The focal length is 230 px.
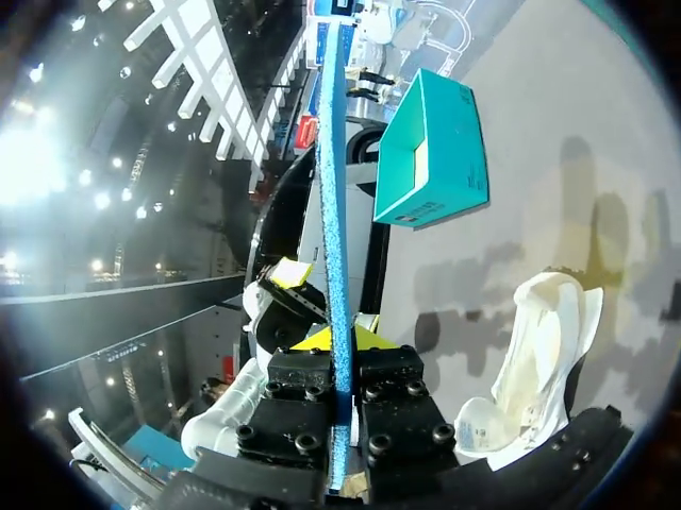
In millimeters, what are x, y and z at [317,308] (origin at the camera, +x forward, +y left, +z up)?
(284, 36, -82)

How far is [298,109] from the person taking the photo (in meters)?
5.65

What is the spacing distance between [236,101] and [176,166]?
2.42m

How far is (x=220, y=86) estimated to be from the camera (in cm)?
373.8

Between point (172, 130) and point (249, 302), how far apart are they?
15.941 ft

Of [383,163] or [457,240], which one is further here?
[383,163]

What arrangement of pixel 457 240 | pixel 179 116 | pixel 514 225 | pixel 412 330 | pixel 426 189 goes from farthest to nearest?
pixel 179 116 → pixel 412 330 → pixel 457 240 → pixel 426 189 → pixel 514 225

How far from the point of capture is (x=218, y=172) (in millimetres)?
4656

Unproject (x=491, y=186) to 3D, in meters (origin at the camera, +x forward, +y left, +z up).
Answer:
(0.351, -0.274, 0.111)

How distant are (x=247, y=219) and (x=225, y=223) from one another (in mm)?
594

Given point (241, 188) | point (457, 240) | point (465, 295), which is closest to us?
point (465, 295)

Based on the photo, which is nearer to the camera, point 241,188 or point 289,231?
point 289,231

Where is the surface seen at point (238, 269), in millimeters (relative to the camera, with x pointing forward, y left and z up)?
(5288, 2716, -617)

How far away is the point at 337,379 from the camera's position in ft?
0.24

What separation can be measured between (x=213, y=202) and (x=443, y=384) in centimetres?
563.0

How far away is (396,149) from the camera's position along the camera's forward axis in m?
0.73

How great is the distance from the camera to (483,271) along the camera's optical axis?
35.7 cm

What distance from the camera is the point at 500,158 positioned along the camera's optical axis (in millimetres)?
320

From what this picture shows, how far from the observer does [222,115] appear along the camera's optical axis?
4.28 meters

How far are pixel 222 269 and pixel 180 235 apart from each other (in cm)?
146.8

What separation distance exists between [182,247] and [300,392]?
544.0 centimetres

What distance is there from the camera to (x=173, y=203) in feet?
12.17
